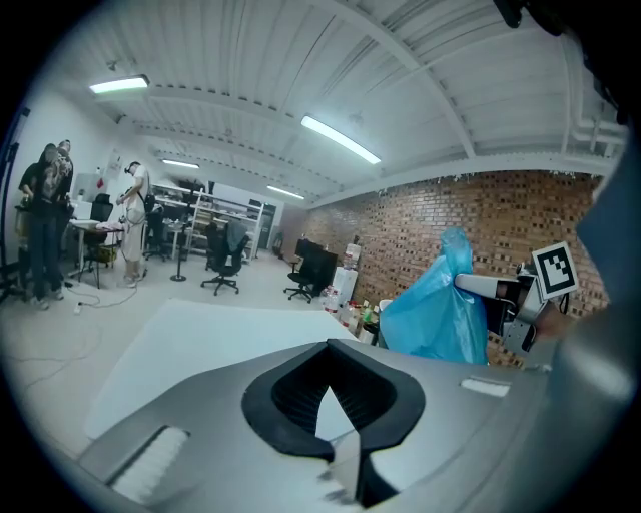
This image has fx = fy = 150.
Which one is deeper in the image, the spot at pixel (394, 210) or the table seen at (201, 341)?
The spot at pixel (394, 210)

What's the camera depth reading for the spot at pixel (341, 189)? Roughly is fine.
Approximately 3.8 metres

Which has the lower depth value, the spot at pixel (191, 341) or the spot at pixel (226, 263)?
The spot at pixel (191, 341)

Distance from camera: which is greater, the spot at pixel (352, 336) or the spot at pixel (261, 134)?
The spot at pixel (261, 134)

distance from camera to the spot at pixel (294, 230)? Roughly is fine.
Approximately 6.0 metres

